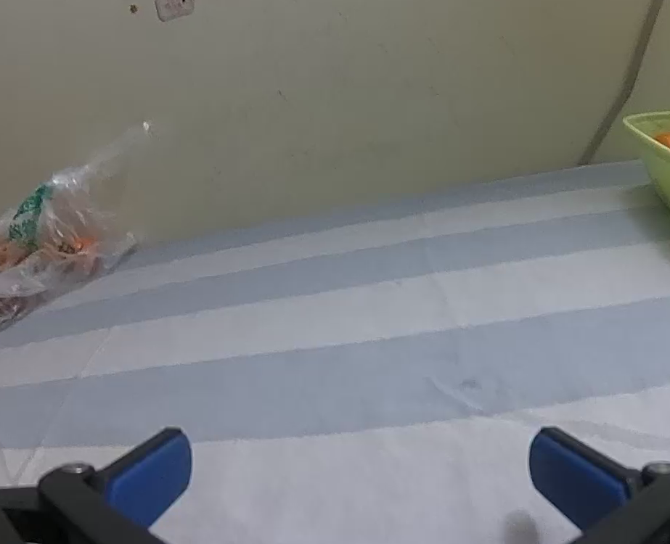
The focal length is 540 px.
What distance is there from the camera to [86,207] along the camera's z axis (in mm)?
474

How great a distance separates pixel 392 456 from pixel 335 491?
2.4 centimetres

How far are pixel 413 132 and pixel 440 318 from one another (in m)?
0.24

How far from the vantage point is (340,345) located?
25.7cm

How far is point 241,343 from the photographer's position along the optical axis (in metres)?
0.28

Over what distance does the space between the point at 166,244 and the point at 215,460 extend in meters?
0.34

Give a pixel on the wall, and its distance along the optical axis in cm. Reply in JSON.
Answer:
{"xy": [525, 27], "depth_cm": 39.8}

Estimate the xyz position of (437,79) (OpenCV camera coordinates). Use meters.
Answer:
(0.083, -0.162, 0.426)

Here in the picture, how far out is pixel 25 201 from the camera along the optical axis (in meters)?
0.45

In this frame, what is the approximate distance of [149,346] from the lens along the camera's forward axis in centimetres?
30.7

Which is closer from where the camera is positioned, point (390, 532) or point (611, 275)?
point (390, 532)

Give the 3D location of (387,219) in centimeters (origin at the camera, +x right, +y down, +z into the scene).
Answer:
(4.0, -4.0, 41.1)

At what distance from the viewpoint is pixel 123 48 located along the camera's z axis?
430 mm

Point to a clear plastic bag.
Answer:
(7, 260)

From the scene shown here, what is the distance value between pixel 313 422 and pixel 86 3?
1.403 ft

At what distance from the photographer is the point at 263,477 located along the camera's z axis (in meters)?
0.19

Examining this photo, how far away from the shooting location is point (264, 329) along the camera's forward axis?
29.2 cm

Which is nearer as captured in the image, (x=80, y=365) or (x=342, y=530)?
(x=342, y=530)

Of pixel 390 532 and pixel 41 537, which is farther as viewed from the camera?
pixel 390 532
